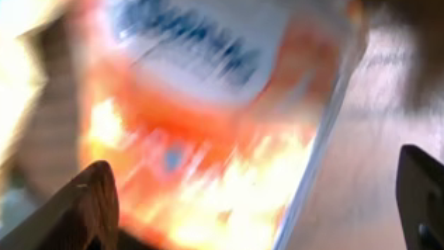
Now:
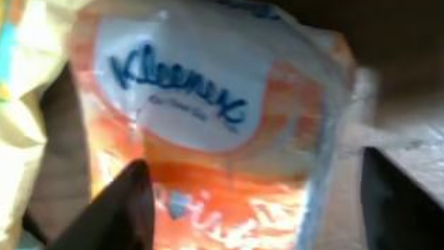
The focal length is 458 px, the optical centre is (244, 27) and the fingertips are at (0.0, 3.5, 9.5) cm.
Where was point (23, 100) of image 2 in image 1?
[19, 39]
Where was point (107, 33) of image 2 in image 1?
out of view
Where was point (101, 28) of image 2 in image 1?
out of view
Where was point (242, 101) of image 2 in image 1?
[260, 51]
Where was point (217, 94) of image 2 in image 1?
[235, 42]
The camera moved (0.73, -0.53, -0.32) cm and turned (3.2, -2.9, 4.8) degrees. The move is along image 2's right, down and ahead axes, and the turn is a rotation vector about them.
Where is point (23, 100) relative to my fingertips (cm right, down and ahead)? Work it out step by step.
Same point in image 1: (19, 39)
Lens distortion: small
Without the rotation = (19, 39) rotated by (-3.2, 2.9, -4.8) degrees = (49, 82)
Disparity in x = 49 - 23 = 26 px
Pixels from centre = 49 - 244 = -195 px
Depth = (focal length * move right - pixels from centre * move ahead) / disparity = (458 * 0.73 - (-195) * (-0.32)) / 26 = (334.34 - 62.4) / 26 = 271.94 / 26 = 10.5 cm
Right of the camera = (x - centre x) * depth / focal length = (23 - 244) * 10.5 / 458 = -5.1 cm
Down from the camera = (y - centre y) * depth / focal length = (100 - 27) * 10.5 / 458 = 1.7 cm
From the fingertips = (right, down, depth) - fingertips = (-5.1, 1.7, 10.5) - (0.0, 3.5, 9.5) = (-5.1, -1.8, 1.0) cm
Between the fingers? no
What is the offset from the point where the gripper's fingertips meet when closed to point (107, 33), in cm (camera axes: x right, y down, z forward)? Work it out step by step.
Same point in image 1: out of view, so can't triangulate
Depth ~ 9.1 cm
Right of the camera = (x - centre x) * depth / focal length = (107 - 244) * 9.1 / 458 = -2.7 cm
Down from the camera = (y - centre y) * depth / focal length = (33 - 27) * 9.1 / 458 = 0.1 cm
From the fingertips = (right, down, depth) - fingertips = (-2.7, 0.1, 9.1) - (0.0, 3.5, 9.5) = (-2.7, -3.4, -0.4) cm
Between the fingers? no
